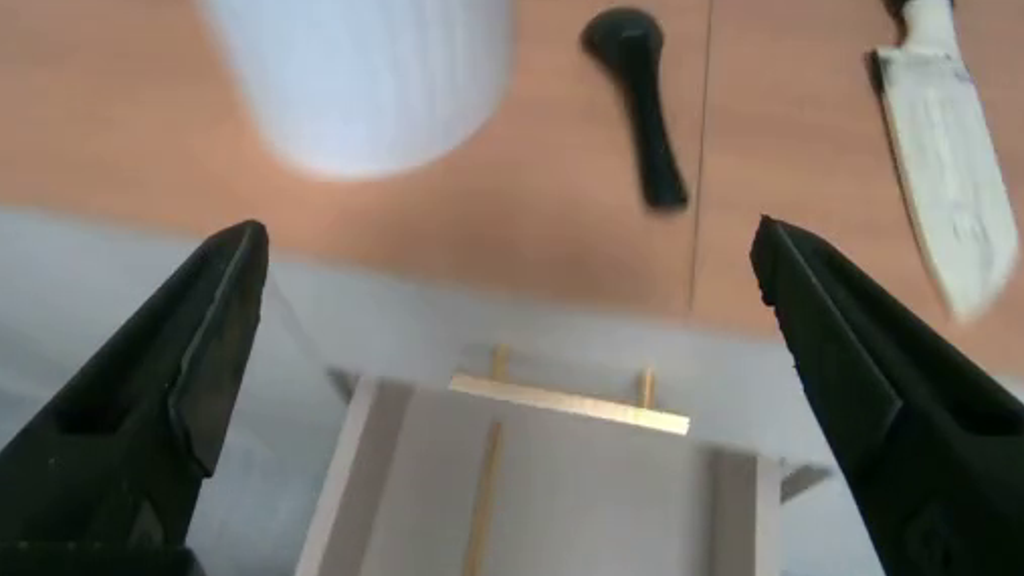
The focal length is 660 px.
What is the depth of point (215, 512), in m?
1.06
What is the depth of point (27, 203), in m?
0.37
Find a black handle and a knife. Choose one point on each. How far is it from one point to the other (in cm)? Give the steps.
Black handle: at (627, 35), depth ≈ 36.9 cm
Knife: at (942, 144), depth ≈ 33.7 cm
Difference in the image plane ≈ 16.9 cm
Depth difference = 36.9 − 33.7 = 3.2 cm
Straight-line distance = √(difference in the image plane² + depth difference²) = √(16.9² + 3.2²) = 17.2 cm
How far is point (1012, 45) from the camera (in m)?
0.40
